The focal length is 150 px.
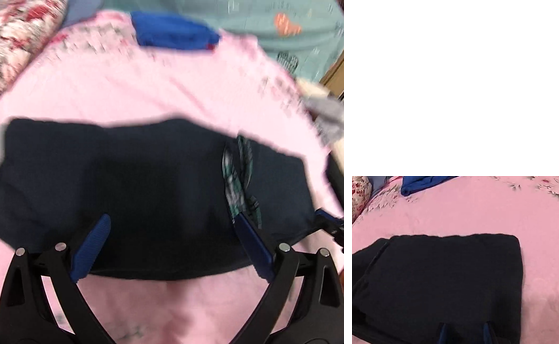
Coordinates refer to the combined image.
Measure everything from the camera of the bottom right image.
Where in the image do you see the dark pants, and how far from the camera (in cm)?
(438, 286), 14.9 cm

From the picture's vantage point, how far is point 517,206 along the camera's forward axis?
10.46 inches

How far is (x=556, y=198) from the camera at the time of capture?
0.864 ft

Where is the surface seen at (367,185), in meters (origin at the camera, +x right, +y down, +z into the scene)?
(-0.402, -0.361, 0.555)

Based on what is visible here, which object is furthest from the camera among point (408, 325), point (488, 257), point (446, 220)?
point (446, 220)

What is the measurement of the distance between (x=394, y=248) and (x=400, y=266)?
0.04 m

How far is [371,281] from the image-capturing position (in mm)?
173

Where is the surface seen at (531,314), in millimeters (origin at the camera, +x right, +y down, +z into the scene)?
(75, 51, 130)

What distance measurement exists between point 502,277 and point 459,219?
0.562 ft

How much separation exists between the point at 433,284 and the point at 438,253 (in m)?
0.04

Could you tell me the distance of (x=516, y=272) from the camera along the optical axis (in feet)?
0.47

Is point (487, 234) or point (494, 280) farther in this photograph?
point (487, 234)

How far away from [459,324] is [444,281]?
46 mm

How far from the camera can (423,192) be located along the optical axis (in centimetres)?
42.3

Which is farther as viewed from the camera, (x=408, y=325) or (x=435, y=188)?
(x=435, y=188)

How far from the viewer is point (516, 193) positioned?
0.30 meters

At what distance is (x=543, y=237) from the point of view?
197 millimetres

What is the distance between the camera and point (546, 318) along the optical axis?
0.12m
